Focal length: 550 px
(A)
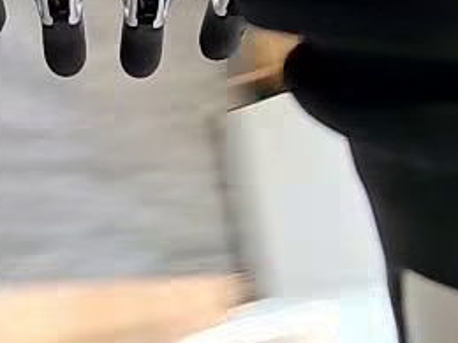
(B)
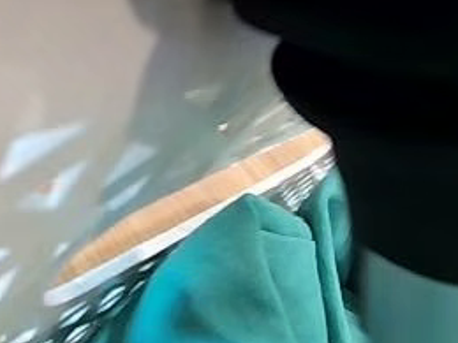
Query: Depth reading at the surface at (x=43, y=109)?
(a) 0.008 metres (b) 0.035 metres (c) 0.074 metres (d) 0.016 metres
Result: c
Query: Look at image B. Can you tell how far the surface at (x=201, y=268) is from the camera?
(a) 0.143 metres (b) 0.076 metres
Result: a
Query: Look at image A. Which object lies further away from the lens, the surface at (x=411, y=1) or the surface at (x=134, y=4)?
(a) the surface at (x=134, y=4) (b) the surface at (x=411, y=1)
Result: a
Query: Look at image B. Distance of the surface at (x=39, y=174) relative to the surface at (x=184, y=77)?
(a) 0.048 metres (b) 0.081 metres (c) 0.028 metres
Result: c
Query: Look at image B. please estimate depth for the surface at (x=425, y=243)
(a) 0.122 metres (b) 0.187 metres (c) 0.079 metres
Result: c
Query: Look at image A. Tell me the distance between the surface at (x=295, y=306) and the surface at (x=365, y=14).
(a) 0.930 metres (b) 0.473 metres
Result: b
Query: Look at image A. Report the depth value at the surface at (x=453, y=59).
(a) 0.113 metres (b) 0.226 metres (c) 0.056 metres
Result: c
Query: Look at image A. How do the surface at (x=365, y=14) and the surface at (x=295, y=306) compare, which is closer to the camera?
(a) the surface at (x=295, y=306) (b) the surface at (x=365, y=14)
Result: b
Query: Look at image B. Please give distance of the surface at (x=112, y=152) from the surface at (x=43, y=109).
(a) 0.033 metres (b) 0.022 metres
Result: b
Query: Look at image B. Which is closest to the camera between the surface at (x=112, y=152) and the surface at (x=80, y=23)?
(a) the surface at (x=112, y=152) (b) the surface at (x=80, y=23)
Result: b
